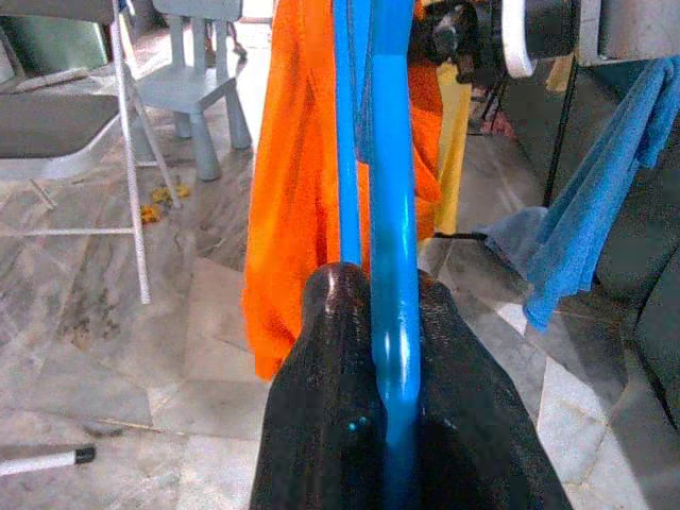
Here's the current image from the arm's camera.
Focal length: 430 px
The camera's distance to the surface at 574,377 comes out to 38.7 inches.
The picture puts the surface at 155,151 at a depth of 46.8 inches.
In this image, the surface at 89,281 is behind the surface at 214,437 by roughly 10.0 inches.
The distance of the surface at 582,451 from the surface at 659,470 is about 5.4 inches.
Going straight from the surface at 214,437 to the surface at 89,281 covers 21.5 inches.
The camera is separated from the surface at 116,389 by 35.4 inches.
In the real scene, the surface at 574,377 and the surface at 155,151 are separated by 46.8 inches, point to point.
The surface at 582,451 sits 34.1 inches from the camera.
